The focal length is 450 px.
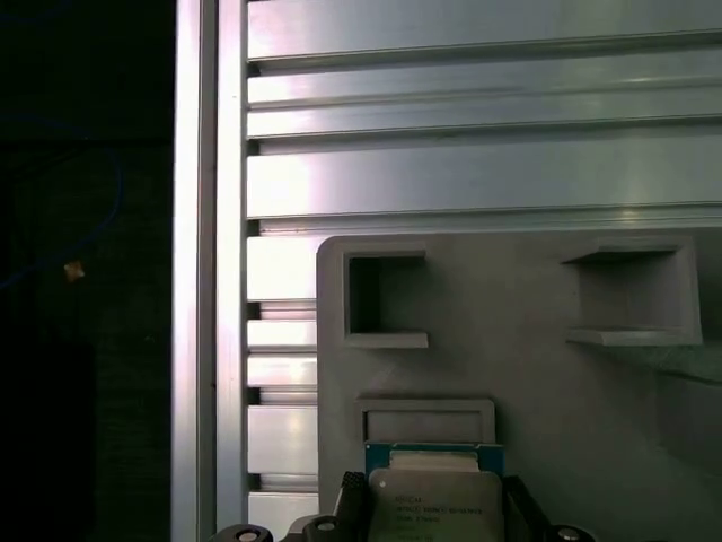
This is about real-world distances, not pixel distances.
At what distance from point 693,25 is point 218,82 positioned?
0.738 ft

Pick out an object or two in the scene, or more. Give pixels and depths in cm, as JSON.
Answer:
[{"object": "chip", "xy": [434, 491], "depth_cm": 12.1}, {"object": "gray plastic tray", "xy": [530, 340], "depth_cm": 19.3}]

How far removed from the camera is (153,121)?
111.1 cm

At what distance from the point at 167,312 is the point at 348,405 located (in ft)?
3.25

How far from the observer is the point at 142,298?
42.57 inches

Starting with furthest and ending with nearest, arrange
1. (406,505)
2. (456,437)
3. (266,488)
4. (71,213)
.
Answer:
(71,213)
(266,488)
(456,437)
(406,505)

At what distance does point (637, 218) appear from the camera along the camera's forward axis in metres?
0.20

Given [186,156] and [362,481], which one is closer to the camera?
[362,481]

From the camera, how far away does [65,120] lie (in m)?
1.14

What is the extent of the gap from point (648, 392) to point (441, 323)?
0.09 meters

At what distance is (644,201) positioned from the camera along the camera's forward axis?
20.0 centimetres

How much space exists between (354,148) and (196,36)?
0.10 metres

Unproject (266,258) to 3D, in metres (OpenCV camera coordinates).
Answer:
(-0.045, -0.009, 0.213)

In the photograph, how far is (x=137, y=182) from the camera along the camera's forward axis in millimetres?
1104

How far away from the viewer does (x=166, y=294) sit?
1.08 meters

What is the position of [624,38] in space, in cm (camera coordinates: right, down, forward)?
(12.2, -11.0, 20.5)

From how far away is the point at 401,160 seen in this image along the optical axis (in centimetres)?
21.1

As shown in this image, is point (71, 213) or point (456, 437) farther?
point (71, 213)
